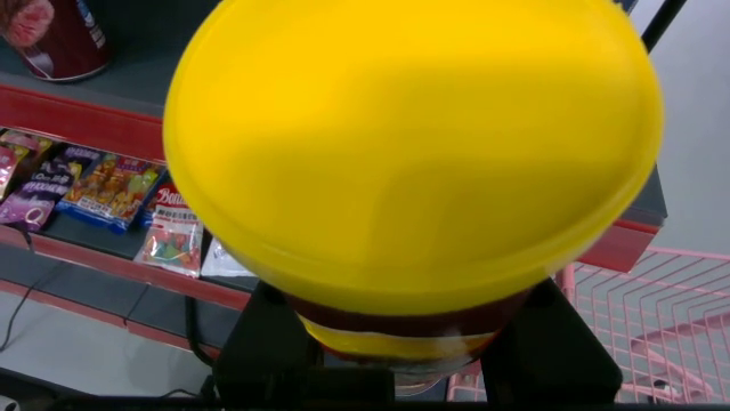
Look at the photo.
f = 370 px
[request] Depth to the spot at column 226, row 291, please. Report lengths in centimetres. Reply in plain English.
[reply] The distance between the lens and the spot at column 226, row 291 is 66.0 cm.
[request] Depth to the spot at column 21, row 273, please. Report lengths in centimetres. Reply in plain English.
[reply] The distance between the lens and the spot at column 21, row 273 is 110.9 cm.
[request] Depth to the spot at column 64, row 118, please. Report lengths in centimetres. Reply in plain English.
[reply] The distance between the lens and the spot at column 64, row 118 is 30.6 cm.
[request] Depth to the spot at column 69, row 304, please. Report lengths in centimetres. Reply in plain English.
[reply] The distance between the lens and the spot at column 69, row 304 is 107.4 cm.
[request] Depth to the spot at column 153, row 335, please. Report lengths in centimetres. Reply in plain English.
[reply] The distance between the lens and the spot at column 153, row 335 is 103.6 cm.
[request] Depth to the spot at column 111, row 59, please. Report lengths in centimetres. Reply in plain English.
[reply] The distance between the lens and the spot at column 111, row 59 is 32.5 cm.
